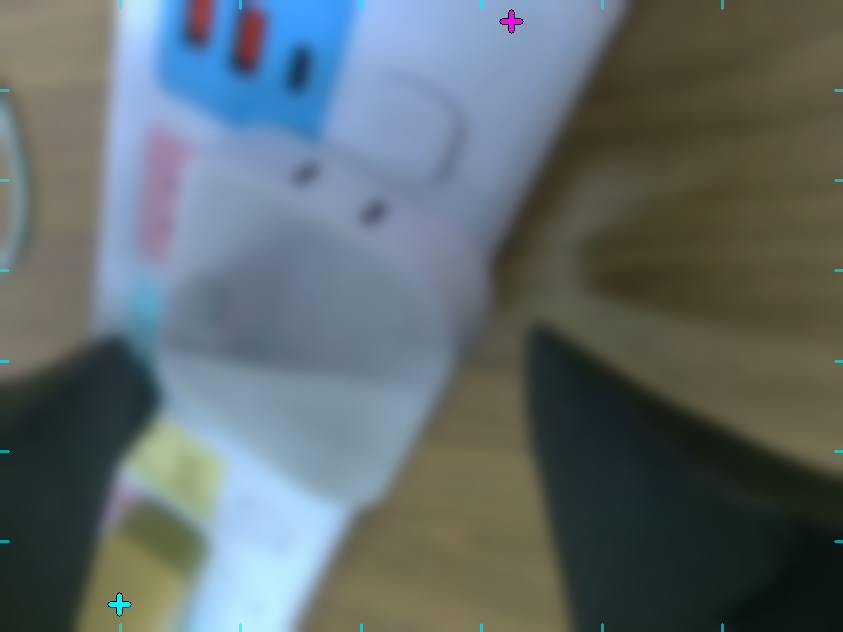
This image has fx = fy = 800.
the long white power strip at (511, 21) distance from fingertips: 2.8 inches.
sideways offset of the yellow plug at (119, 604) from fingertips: 2.1 inches to the left.
